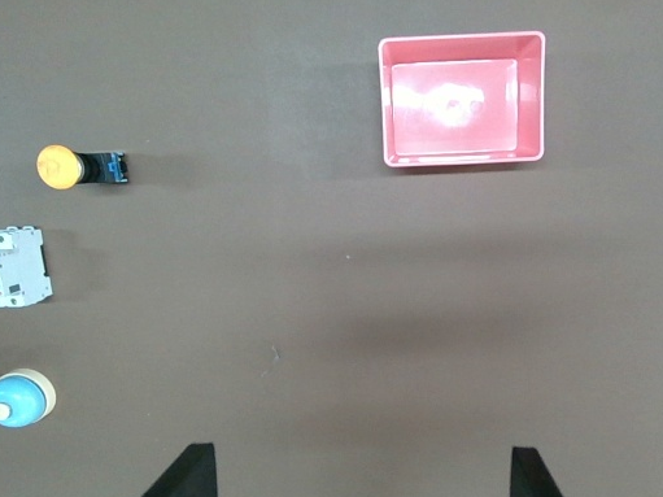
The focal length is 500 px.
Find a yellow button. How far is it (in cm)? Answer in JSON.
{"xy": [59, 164], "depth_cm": 44.4}
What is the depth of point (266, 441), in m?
0.59
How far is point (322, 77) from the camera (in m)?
0.50
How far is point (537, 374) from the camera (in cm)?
57.0
